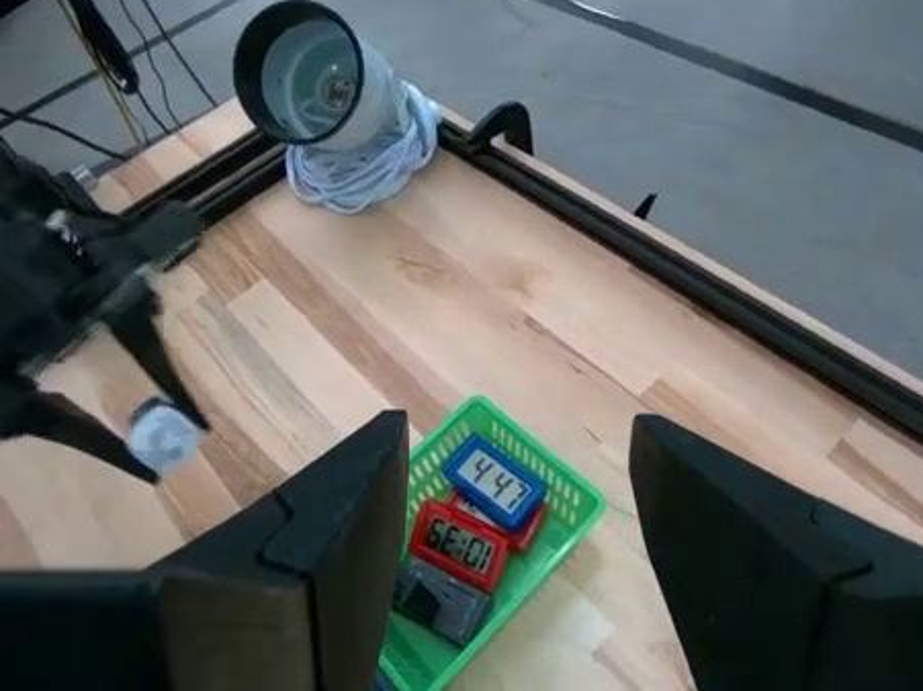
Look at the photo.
the blue clock at (496, 483) grasp width:
3.7 cm.
real distance the blue clock at (496, 483) to the green tray at (424, 659):
11.3 cm.
longest extent of the blue clock at (496, 483):
6.4 cm.
